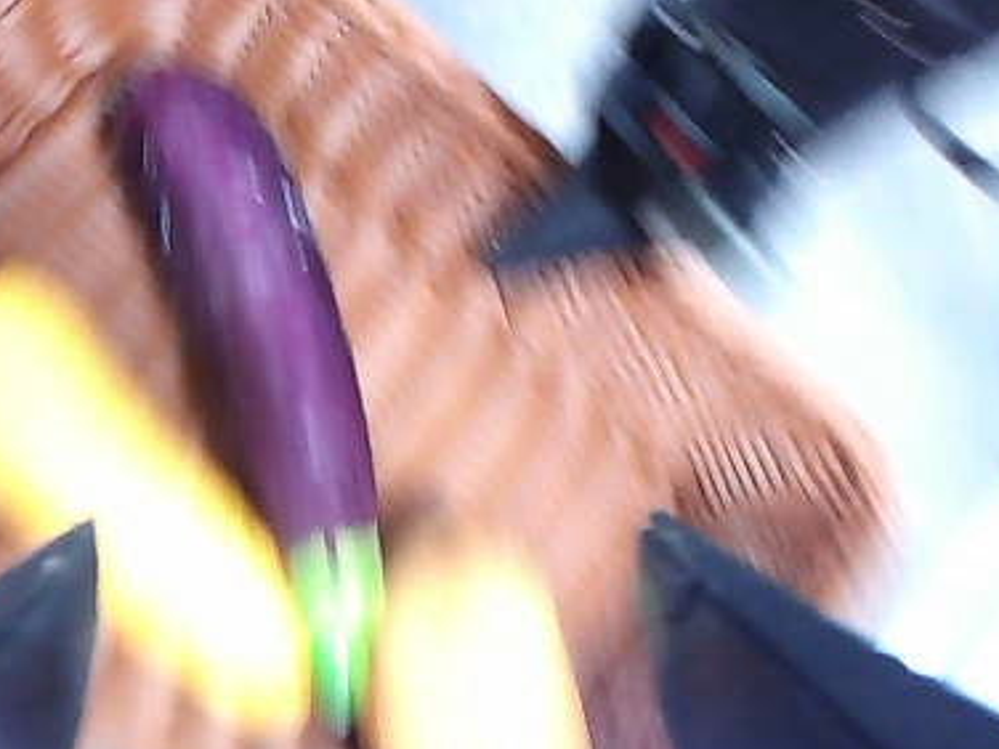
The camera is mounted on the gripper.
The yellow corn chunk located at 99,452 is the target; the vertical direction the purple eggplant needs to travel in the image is down.
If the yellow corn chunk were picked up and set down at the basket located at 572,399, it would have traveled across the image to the right.
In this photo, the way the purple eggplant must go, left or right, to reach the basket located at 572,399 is right.
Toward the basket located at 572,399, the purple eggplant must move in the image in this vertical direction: down.
